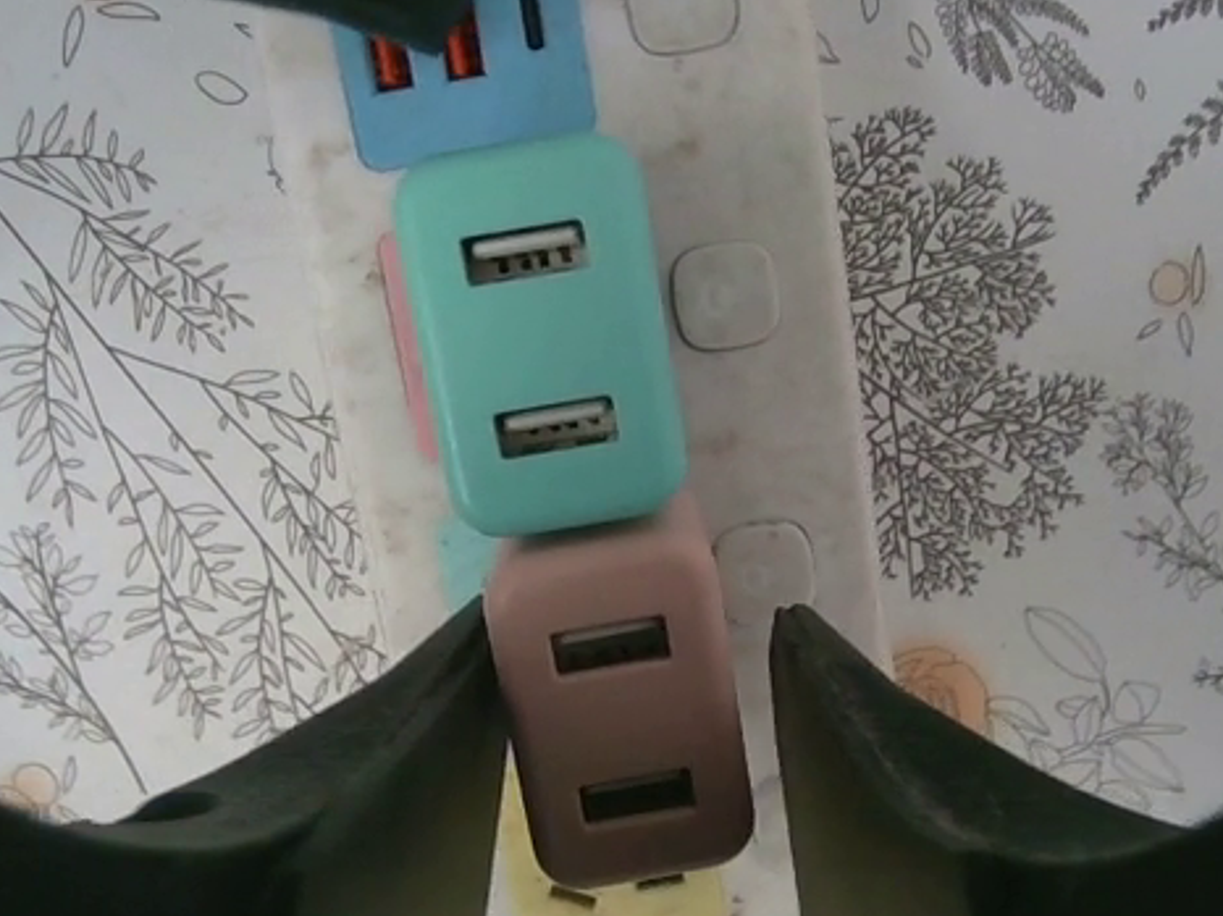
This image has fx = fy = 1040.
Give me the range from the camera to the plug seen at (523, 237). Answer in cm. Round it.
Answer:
around 10 cm
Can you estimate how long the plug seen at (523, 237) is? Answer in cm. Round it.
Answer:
around 4 cm
